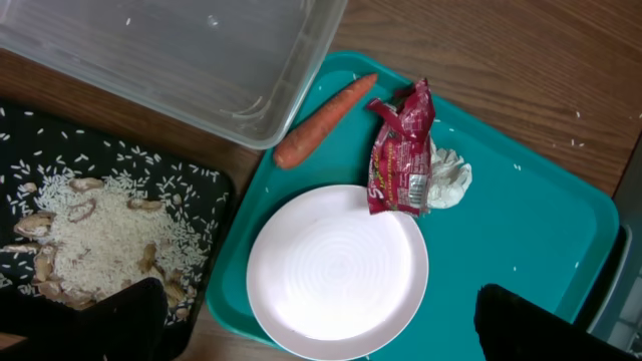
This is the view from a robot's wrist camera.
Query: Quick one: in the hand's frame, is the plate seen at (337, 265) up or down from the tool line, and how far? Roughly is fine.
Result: down 6 inches
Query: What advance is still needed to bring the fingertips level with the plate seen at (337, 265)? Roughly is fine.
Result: 8 inches
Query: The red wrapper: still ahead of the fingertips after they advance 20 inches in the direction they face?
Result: no
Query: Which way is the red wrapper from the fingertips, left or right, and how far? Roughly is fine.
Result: right 3 inches
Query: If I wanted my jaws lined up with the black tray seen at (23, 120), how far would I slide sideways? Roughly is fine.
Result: left 10 inches
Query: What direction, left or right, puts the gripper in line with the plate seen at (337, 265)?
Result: right
